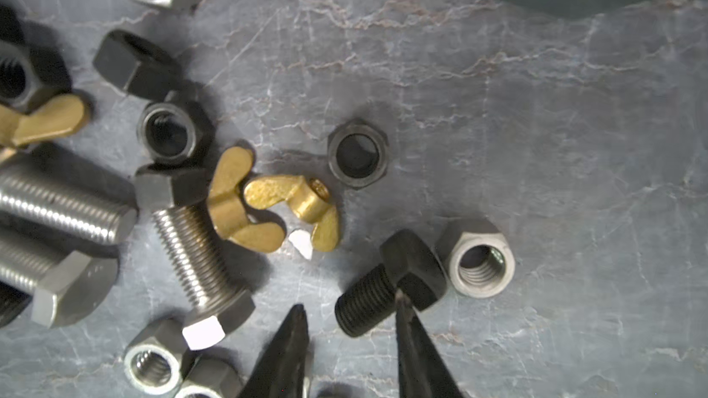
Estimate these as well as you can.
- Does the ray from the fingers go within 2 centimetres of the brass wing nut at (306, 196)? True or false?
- False.
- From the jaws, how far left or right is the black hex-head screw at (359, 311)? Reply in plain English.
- The side-to-side move that centers the gripper on the black hex-head screw at (359, 311) is 0.1 centimetres to the right.
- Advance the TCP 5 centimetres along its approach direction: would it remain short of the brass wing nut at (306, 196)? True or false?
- False.
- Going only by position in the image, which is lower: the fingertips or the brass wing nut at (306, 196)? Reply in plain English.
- The fingertips are lower in the image.
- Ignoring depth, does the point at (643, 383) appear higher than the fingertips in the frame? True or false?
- False.
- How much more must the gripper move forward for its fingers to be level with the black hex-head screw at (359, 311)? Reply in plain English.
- In the gripper's forward direction, the gap from the tips to the black hex-head screw at (359, 311) measures 1.0 centimetres.
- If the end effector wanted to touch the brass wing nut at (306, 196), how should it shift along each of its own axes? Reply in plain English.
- Measured from the fingertips in the gripper frame, the brass wing nut at (306, 196) lies 1.8 centimetres to the left, 3.3 centimetres up and 2.2 centimetres forward.
